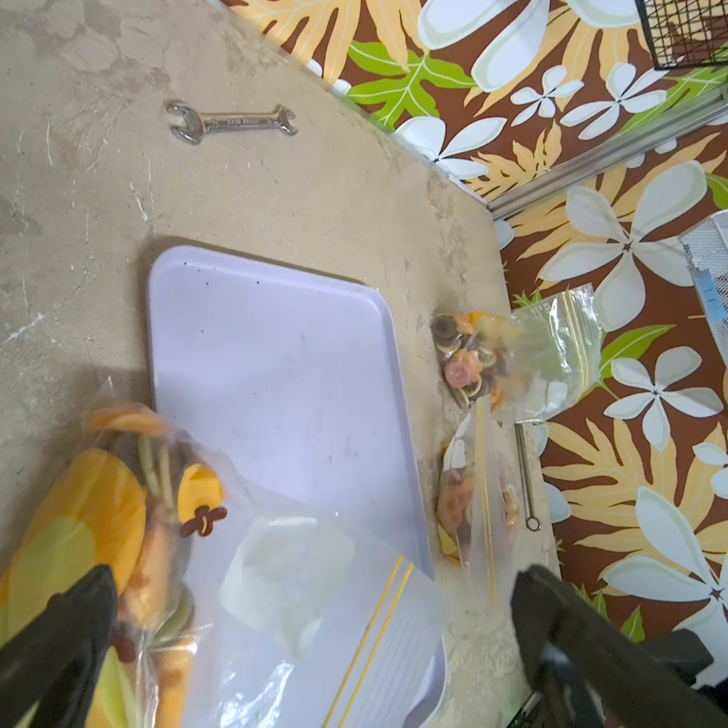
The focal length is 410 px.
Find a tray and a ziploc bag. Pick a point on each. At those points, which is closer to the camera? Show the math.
Tray: at (275, 350), depth ≈ 33.9 cm
Ziploc bag: at (525, 357), depth ≈ 48.4 cm
Comparison: 33.9 < 48.4
Closer to the camera: tray
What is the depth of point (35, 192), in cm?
24.0
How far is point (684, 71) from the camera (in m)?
0.573
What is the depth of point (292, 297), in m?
0.364
